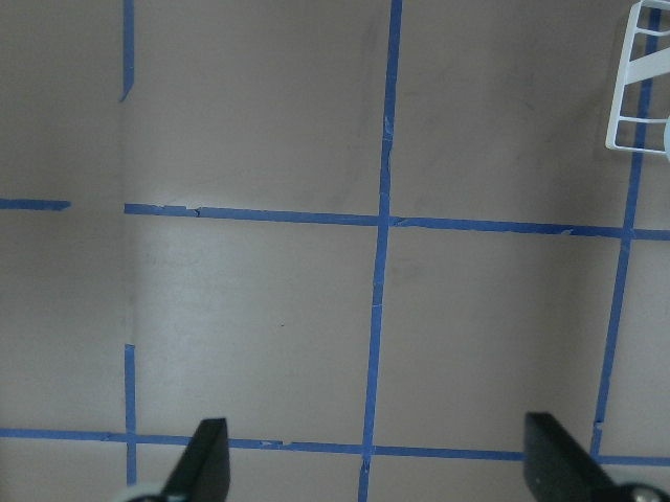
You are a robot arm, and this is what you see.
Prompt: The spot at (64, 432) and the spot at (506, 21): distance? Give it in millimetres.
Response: 596 millimetres

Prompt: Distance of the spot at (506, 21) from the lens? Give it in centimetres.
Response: 44.3 centimetres

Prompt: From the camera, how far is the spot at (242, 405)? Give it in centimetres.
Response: 50.0 centimetres

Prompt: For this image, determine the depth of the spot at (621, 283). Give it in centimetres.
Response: 48.1 centimetres

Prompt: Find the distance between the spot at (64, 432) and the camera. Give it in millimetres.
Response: 505 millimetres

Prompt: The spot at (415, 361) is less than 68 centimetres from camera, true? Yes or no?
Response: yes

